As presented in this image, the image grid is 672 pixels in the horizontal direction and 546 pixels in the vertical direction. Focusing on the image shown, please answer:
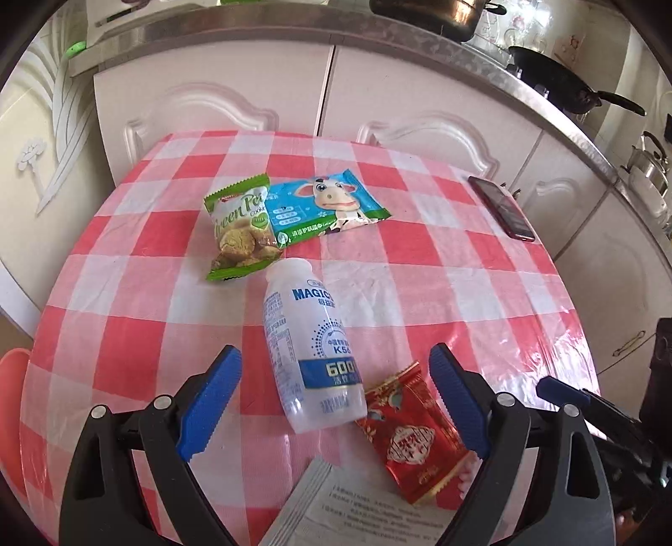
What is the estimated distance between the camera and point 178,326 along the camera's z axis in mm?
146

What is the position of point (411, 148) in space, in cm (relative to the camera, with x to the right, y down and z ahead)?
(12.3, -21.4, 37.7)

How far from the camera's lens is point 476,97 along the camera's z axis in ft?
0.966

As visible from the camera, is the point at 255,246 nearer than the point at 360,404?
No

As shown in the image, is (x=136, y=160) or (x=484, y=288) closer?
(x=484, y=288)

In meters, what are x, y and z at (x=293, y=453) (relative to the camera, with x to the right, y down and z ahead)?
(-0.024, 0.097, 0.117)

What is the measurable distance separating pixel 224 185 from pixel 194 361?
7.21 inches

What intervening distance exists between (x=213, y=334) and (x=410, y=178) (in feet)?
0.956

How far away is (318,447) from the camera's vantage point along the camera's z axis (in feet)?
0.398

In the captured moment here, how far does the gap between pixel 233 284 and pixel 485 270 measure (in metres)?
0.234

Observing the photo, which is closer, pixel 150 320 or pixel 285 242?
pixel 150 320

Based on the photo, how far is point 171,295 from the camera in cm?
15.7

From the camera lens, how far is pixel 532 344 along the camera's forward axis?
0.623ft

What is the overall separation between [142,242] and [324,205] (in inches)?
6.57

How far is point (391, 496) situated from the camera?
0.105 metres

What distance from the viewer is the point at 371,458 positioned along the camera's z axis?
121 mm

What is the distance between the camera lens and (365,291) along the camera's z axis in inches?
7.53

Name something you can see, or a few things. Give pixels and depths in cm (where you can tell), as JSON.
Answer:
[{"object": "red wrapper", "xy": [409, 437], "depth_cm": 11.7}, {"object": "green cookie packet", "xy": [241, 229], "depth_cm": 16.5}, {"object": "dark red phone", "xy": [502, 207], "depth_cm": 31.8}, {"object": "blue cow wrapper", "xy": [328, 206], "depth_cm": 21.5}, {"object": "grey printed pouch", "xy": [357, 512]}, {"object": "orange stool", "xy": [13, 370]}]
